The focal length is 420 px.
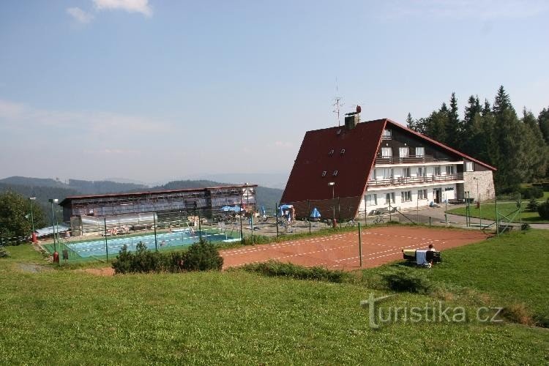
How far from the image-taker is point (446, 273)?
634 inches

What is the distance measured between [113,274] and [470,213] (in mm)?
31043

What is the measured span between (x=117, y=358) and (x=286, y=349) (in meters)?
2.77

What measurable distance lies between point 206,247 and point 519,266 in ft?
40.4

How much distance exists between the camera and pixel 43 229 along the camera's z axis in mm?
36281

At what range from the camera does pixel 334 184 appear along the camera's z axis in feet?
130

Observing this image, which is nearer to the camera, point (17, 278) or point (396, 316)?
point (396, 316)

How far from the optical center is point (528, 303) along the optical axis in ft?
38.4

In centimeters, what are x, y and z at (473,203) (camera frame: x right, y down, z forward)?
(2160, 227, 4541)

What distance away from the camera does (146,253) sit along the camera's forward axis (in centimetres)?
1631

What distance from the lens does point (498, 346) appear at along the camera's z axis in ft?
25.1

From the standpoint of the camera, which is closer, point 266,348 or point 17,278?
point 266,348

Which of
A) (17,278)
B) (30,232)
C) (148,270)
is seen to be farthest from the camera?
(30,232)

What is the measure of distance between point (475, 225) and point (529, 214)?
8.87 m

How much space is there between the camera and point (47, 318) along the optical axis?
340 inches

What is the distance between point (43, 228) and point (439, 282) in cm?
3473

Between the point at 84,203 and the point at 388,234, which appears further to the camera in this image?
the point at 84,203

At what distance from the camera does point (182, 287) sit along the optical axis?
11766mm

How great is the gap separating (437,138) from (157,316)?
7201 cm

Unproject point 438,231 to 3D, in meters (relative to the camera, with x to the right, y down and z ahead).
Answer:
(10.86, 3.23, 27.72)

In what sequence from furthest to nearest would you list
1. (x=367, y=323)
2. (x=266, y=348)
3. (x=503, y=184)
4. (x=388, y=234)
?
(x=503, y=184) > (x=388, y=234) > (x=367, y=323) > (x=266, y=348)

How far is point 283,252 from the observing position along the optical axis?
74.1 ft

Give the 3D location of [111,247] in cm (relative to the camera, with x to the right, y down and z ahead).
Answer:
(-1078, 429, 2766)
